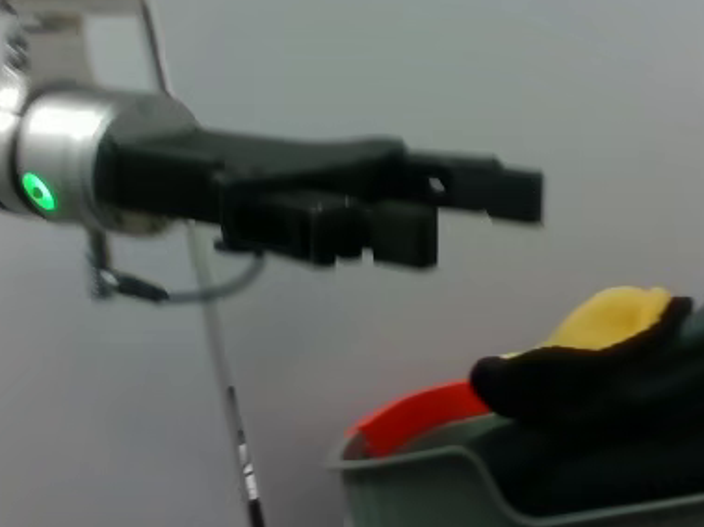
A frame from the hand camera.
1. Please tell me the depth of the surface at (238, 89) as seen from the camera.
Around 75.1cm.
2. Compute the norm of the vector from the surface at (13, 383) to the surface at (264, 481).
Around 17.0cm.
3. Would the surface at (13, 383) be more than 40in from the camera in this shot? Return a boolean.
False
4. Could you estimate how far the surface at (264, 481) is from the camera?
Around 74.4cm.
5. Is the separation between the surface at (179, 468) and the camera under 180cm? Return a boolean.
True
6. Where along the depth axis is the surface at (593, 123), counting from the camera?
Around 78.3cm.
